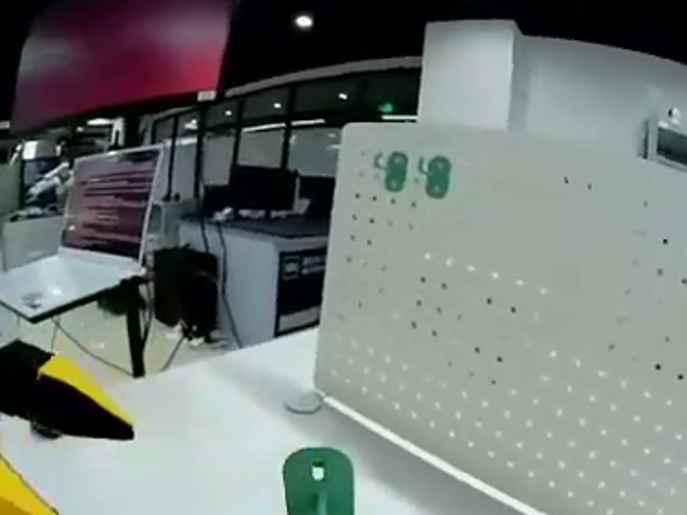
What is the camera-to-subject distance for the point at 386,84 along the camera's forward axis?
3689mm

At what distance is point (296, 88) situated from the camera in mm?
4431

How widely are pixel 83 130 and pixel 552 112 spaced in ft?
18.029

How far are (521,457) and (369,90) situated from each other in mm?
4014

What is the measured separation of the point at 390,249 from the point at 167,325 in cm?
259.0

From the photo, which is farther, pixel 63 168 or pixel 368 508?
pixel 63 168

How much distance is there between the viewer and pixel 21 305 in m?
0.462

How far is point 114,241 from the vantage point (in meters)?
0.682

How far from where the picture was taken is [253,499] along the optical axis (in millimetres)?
310

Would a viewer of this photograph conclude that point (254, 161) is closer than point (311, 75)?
No

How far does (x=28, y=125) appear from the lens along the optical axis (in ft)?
1.989

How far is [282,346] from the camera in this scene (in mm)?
688

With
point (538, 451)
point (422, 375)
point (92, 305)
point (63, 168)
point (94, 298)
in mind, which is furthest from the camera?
point (63, 168)

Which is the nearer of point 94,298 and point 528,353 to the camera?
point 528,353

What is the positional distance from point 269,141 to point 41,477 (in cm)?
483.3

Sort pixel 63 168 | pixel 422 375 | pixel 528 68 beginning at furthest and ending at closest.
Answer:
pixel 63 168, pixel 528 68, pixel 422 375

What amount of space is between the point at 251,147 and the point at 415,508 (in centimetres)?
510.2

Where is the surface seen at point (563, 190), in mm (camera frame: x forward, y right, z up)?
(306, 196, 69)

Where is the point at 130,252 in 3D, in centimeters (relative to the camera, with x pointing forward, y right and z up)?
(65.9, -40.1, 2.5)

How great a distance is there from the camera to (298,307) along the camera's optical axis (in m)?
2.500

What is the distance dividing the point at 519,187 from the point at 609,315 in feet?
0.462

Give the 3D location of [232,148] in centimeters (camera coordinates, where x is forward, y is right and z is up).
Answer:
(516.0, -150.7, 158.3)

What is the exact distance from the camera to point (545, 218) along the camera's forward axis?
0.319 m
